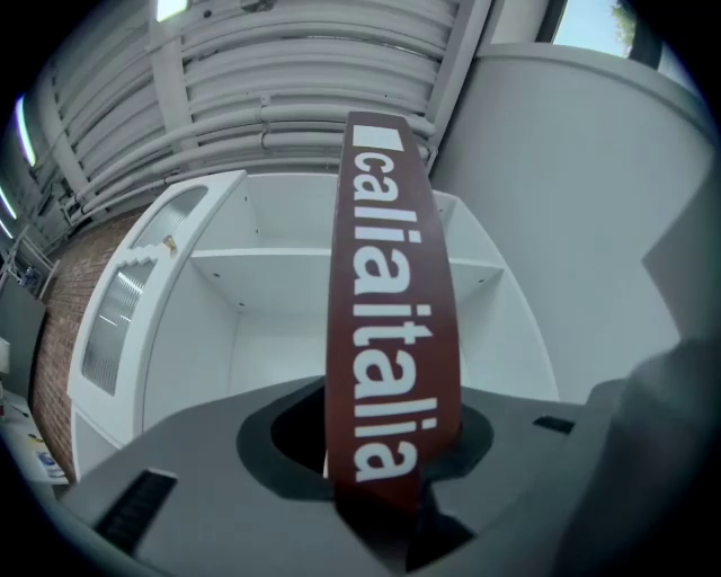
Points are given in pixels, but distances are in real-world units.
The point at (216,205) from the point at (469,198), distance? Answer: 112.9 cm.
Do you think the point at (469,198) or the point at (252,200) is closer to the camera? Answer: The point at (252,200).
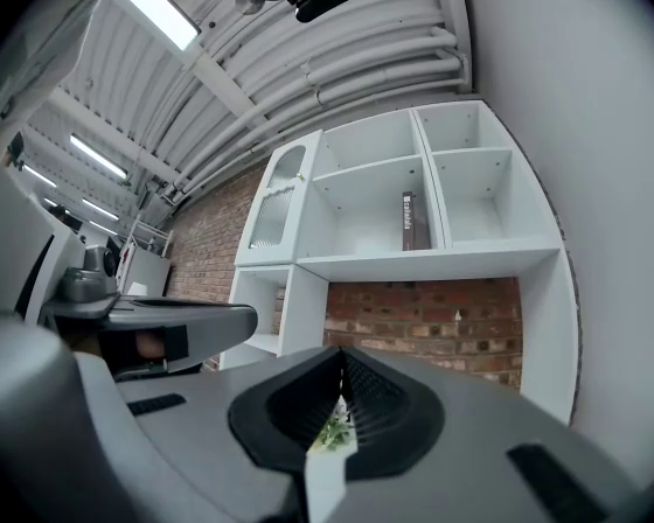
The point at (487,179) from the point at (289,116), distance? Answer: 141.1 cm.
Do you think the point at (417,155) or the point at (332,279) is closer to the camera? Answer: The point at (417,155).
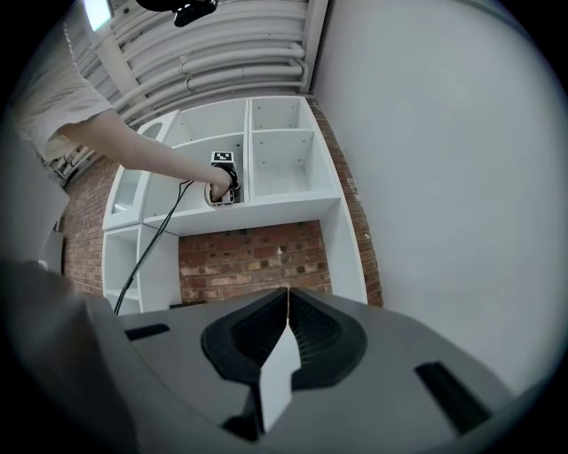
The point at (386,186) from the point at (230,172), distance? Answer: 68.8 cm.
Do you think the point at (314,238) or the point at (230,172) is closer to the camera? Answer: The point at (230,172).
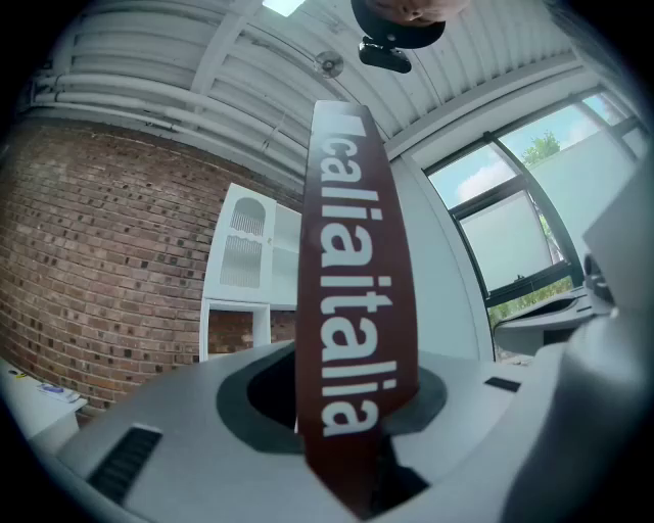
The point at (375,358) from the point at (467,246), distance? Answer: 159.7 cm.
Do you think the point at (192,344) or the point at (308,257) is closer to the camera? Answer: The point at (308,257).
